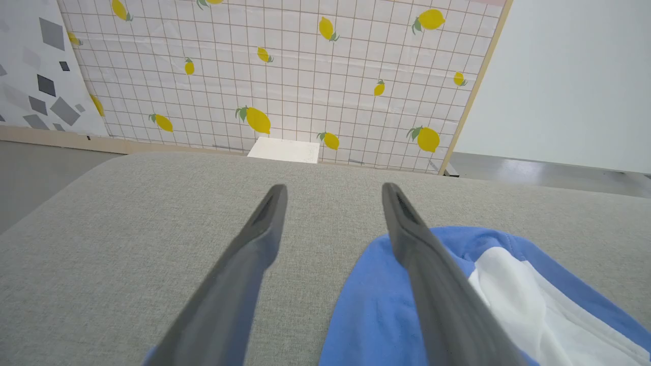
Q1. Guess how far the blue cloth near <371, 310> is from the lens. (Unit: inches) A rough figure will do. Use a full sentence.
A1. From where the picture was taken, the blue cloth near <371, 310> is about 7 in away.

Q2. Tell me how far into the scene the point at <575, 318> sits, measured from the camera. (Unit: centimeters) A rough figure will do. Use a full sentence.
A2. In this image, the depth of the point at <575, 318> is roughly 19 cm.

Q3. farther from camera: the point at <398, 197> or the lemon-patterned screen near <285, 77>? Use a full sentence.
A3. Measured from the camera, the farther of the point at <398, 197> and the lemon-patterned screen near <285, 77> is the lemon-patterned screen near <285, 77>.

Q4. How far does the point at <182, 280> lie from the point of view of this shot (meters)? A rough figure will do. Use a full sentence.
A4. From the viewpoint of this photo, the point at <182, 280> is 0.20 m away.

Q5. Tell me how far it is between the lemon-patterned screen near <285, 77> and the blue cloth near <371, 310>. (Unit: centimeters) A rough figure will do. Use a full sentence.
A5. The segment joining the lemon-patterned screen near <285, 77> and the blue cloth near <371, 310> has a length of 73 cm.

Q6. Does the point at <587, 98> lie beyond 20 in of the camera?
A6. yes

